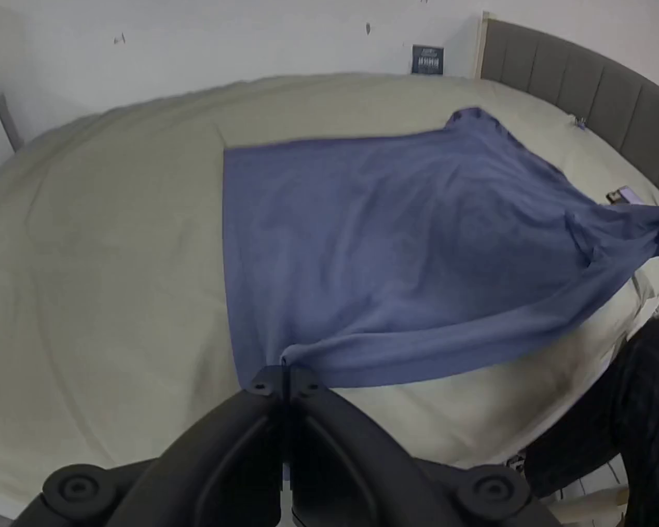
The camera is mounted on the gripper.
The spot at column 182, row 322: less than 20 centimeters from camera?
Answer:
No
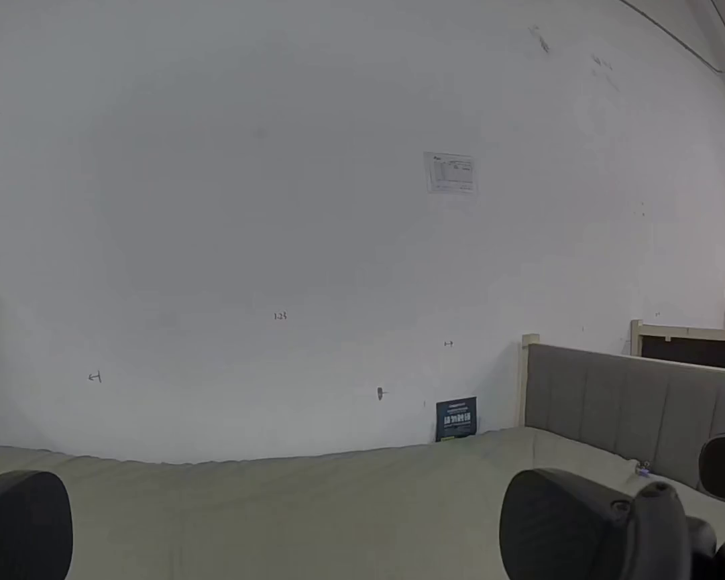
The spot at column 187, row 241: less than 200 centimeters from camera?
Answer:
Yes
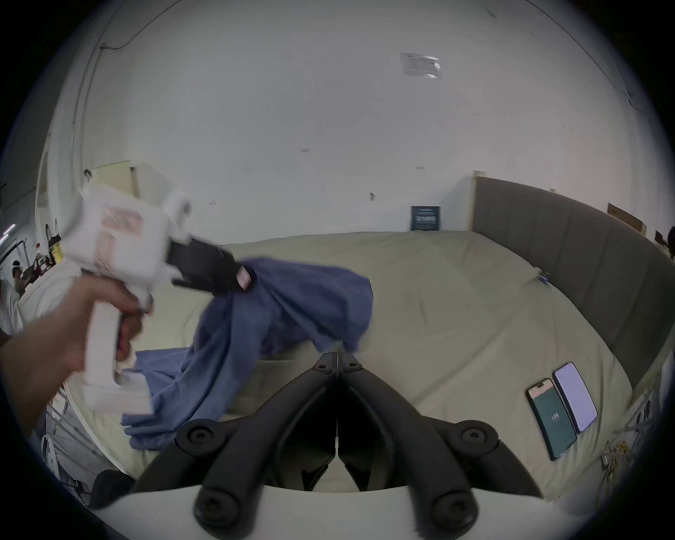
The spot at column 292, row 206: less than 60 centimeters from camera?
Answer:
No
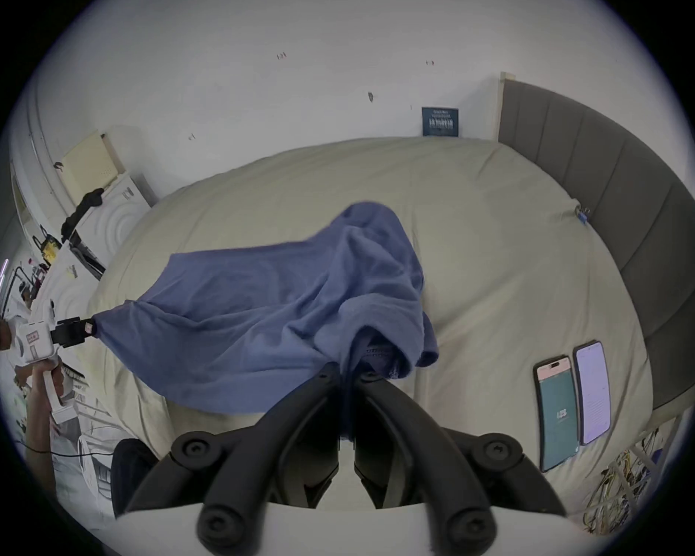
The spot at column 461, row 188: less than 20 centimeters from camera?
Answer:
No
